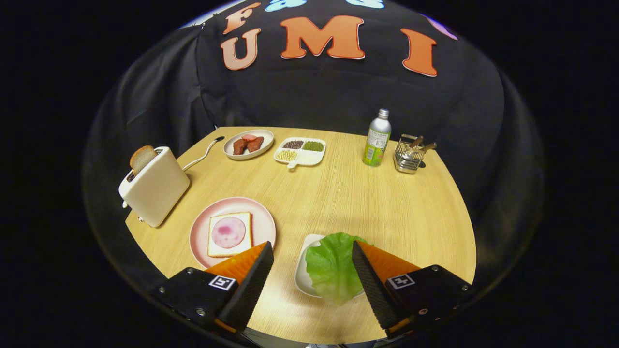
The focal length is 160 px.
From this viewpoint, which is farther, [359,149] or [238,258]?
[359,149]

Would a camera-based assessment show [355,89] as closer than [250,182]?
No

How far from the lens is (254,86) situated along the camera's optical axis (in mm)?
667

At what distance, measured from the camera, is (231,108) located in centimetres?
85.4

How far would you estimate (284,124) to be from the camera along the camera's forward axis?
804 millimetres

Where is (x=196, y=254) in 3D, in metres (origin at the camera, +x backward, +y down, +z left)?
(-0.221, 0.176, 0.241)

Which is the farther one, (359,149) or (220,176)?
(359,149)

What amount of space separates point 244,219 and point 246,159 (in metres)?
0.292

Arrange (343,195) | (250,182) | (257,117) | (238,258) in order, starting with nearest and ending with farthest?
1. (238,258)
2. (343,195)
3. (250,182)
4. (257,117)

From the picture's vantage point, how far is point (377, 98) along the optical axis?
0.533 meters

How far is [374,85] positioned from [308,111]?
33.9 cm

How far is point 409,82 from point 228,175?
787 mm

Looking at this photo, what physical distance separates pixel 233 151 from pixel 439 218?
71.0 centimetres

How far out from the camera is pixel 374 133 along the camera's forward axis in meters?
0.385

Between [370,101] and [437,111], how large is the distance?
317 mm

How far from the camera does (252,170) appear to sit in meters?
0.472

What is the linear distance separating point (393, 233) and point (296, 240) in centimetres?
21.1

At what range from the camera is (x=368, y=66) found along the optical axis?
1.436ft

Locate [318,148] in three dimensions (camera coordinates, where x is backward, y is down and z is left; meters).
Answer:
(-0.532, -0.125, -0.016)

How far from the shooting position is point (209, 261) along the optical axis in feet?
0.746

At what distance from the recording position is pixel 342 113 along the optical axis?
64.3 centimetres

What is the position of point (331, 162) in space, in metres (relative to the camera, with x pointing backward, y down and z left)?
(-0.494, -0.065, -0.054)

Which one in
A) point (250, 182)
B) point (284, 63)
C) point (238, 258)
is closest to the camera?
point (238, 258)
